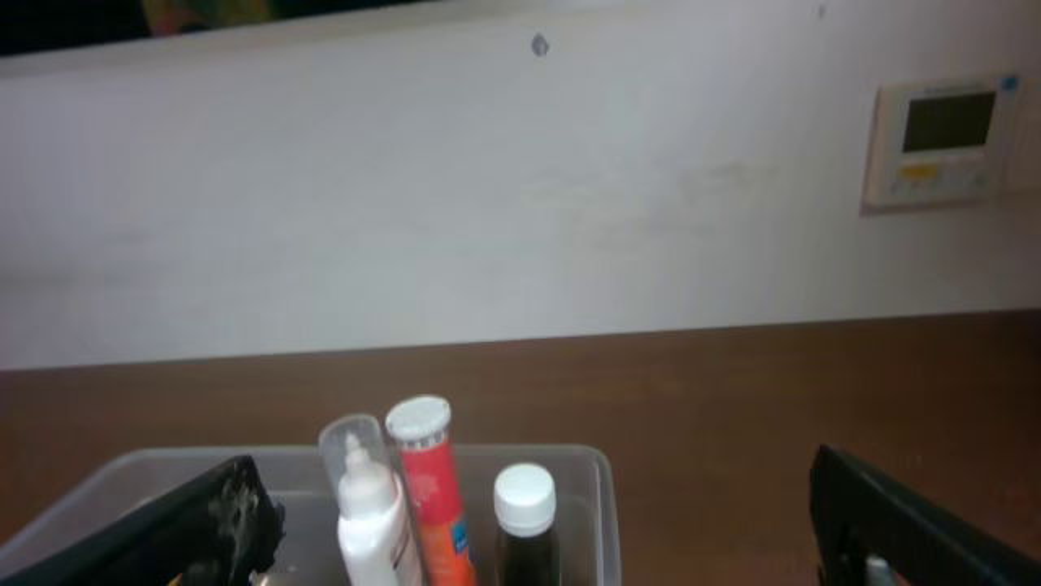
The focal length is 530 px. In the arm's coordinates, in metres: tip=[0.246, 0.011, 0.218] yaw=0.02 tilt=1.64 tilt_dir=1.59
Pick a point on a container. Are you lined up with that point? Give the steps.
Container: pixel (147, 472)
Spot straight below the gripper: below the picture
Error right in the picture ~ -0.257 m
Error up in the picture ~ 0.197 m
Picture right, in the arm's axes = (cos(yaw), sin(yaw)) = (cos(0.02), sin(0.02)) = (1.000, 0.020)
Picture up, in the arm's axes = (-sin(yaw), cos(yaw)) = (-0.020, 1.000)
Move = error right * picture right + error up * picture up = -0.257 * (1.000, 0.020) + 0.197 * (-0.020, 1.000) = (-0.261, 0.192) m
Goal = tip + move = (0.246, 0.011) + (-0.261, 0.192) = (-0.015, 0.203) m
Distance to move = sqrt((-0.261)**2 + 0.192**2) = 0.324 m
Lined up (within 0.02 m)? 0.324 >= 0.02, so no
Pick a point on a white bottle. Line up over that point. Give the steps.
White bottle: pixel (374, 531)
Spot straight below the gripper: below the picture
Error right in the picture ~ -0.084 m
Error up in the picture ~ 0.122 m
Picture right, in the arm's axes = (cos(yaw), sin(yaw)) = (cos(0.02), sin(0.02)) = (1.000, 0.020)
Picture up, in the arm's axes = (-sin(yaw), cos(yaw)) = (-0.020, 1.000)
Move = error right * picture right + error up * picture up = -0.084 * (1.000, 0.020) + 0.122 * (-0.020, 1.000) = (-0.086, 0.120) m
Goal = tip + move = (0.246, 0.011) + (-0.086, 0.120) = (0.160, 0.131) m
Distance to move = sqrt((-0.086)**2 + 0.120**2) = 0.148 m
Lined up already (within 0.02 m)? 0.148 >= 0.02, so no
